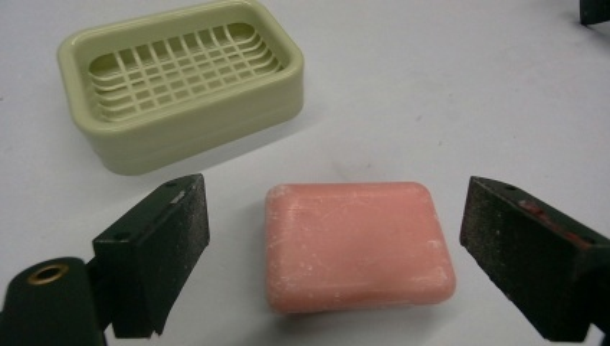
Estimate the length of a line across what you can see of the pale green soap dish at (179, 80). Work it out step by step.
Actual size ≈ 11.8 cm
Opposite edges: (71, 112), (301, 54)
Size in the image = √((301 − 71)² + (112 − 54)²) = 237 px
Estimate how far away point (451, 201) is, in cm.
17.3
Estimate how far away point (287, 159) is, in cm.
17.9
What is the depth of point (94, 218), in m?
0.152
